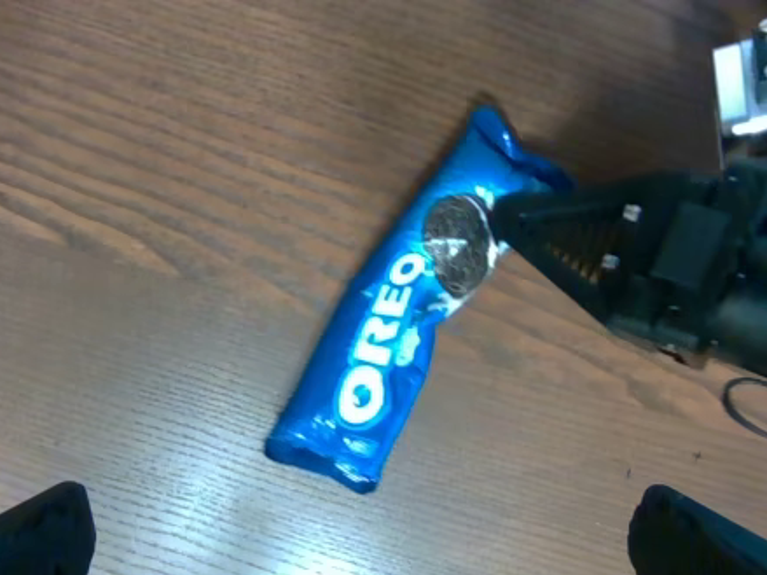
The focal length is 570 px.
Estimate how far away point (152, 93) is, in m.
0.29
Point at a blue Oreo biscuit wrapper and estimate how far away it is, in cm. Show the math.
Location: (345, 416)
Opposite edges: (308, 469), (518, 145)
Span in the image = sqrt((518 - 308)^2 + (469 - 145)^2) = 386 px
Physical span: about 18.9 cm
Depth = focal length * physical span / span in the image = 570 * 18.9 / 386 = 27.9 cm
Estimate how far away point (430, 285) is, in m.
0.27
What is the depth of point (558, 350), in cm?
29.8
